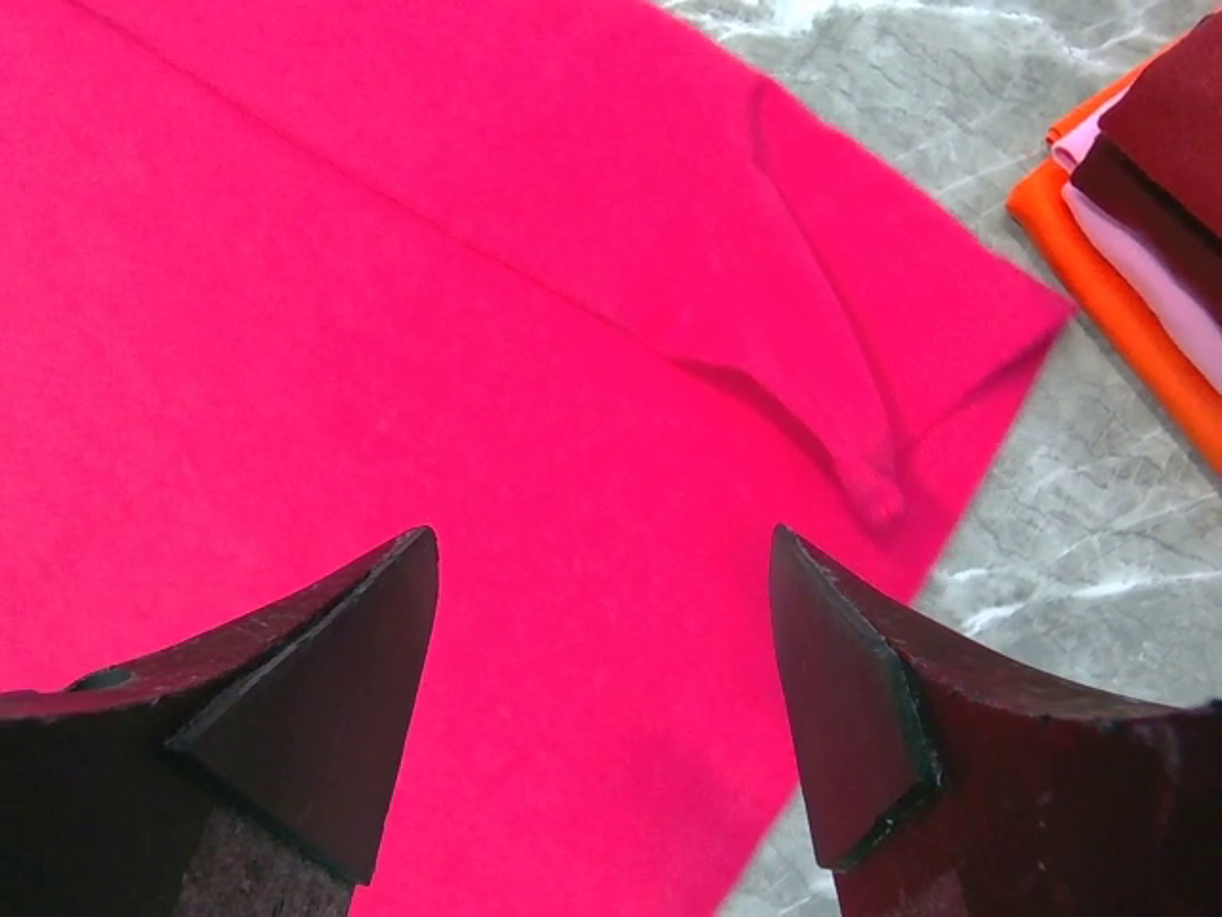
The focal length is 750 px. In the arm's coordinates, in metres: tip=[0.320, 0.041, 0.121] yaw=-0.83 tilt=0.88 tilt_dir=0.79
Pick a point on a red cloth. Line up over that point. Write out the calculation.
Red cloth: at (308, 234)
Spot straight below the gripper: (631, 510)
Offset right in the image: about -0.114 m
Offset up in the image: about 0.096 m
Image right, in the arm's axes = (cos(yaw), sin(yaw)) = (cos(-0.83), sin(-0.83)) = (0.675, -0.738)
Image up, in the arm's axes = (-sin(yaw), cos(yaw)) = (0.738, 0.675)
Move = offset right * image right + offset up * image up = -0.114 * (0.675, -0.738) + 0.096 * (0.738, 0.675) = (-0.006, 0.149) m
New position = tip + move = (0.320, 0.041) + (-0.006, 0.149) = (0.314, 0.190) m
Length of the move = sqrt((-0.006)^2 + 0.149^2) = 0.149 m
Lined up before the move (within 0.02 m)? 0.149 >= 0.02, so no
